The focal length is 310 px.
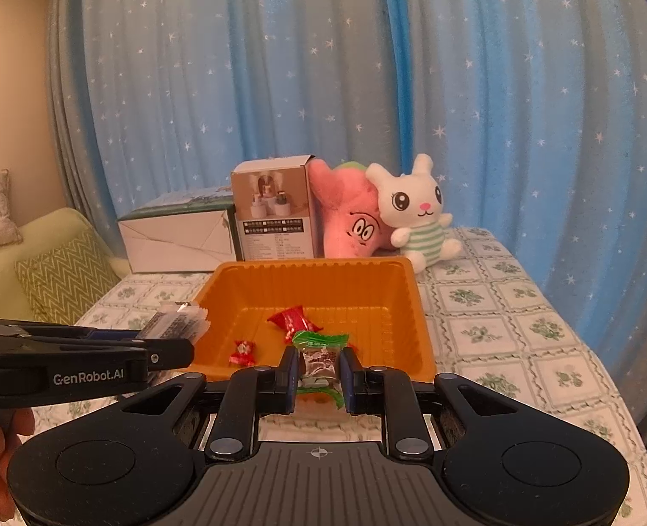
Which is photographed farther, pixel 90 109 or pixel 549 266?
pixel 90 109

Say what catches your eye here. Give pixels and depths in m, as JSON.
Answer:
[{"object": "orange tray", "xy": [413, 308], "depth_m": 0.325}, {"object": "green-wrapped candy", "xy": [320, 354], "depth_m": 0.133}]

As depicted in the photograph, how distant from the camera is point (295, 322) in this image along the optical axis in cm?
37.5

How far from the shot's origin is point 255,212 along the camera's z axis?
1.780 ft

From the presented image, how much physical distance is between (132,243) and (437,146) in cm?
67.6

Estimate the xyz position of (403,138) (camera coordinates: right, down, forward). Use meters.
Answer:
(0.175, -0.275, 0.646)

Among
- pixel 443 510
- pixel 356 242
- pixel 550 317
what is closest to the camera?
pixel 443 510

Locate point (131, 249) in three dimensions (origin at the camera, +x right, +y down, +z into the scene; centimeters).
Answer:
(-40.2, -3.4, 58.0)

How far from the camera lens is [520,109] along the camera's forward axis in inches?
22.02

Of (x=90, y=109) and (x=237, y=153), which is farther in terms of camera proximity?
(x=90, y=109)

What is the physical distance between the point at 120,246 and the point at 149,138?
578mm

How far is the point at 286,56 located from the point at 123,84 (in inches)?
27.91

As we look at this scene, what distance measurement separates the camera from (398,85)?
59.0cm

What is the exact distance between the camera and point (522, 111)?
22.02 inches

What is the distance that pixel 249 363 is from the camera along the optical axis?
34.6 cm

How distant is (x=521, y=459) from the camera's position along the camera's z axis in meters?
0.045

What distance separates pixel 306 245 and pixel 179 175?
66.2 cm

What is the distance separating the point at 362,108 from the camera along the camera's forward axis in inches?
24.39
